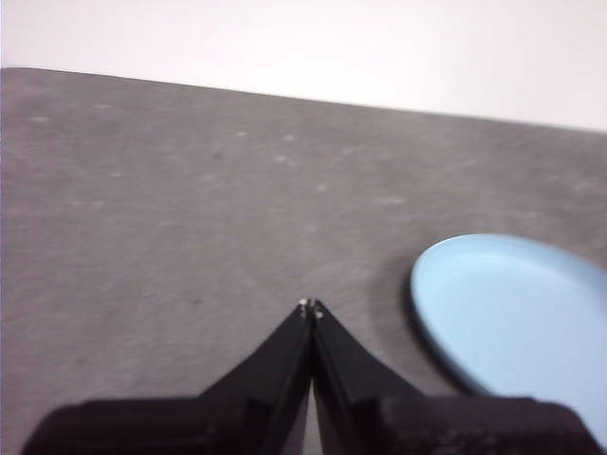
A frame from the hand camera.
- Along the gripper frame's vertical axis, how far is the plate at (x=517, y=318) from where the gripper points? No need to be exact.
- 11 cm down
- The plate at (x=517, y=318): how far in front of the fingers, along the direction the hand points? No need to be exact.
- 17 cm
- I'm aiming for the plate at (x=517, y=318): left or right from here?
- Right
